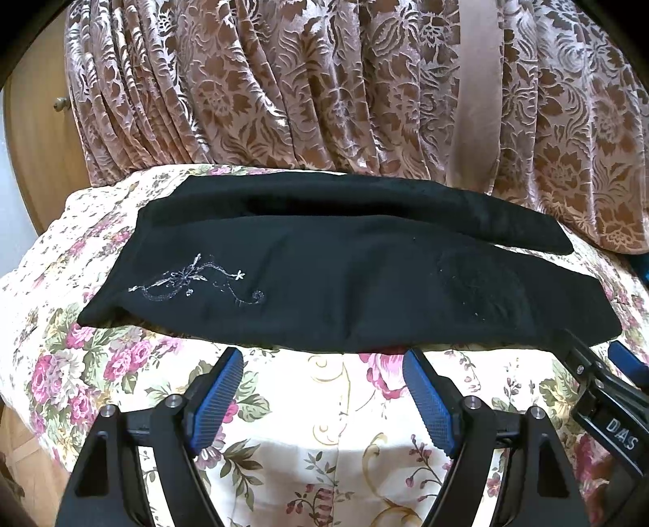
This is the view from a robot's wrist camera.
Looking at this photo, is point column 345, row 155 or point column 135, row 300 farther from where the picture was taken?
Answer:
Point column 345, row 155
Tell me the distance from the viewpoint to point column 509, row 213.
Answer:
~38 cm
Report the depth value at point column 216, row 133.
Answer:
~48 cm
Would you say point column 227, row 158 is behind point column 461, row 96, depth-wise, from the camera's view? Write 1 for yes and 0 for no.
Answer:
1
Looking at this photo, what's the depth of point column 238, row 122?
Answer:
~44 cm
Distance from point column 227, row 158 to point column 216, row 133?
Answer:
~7 cm
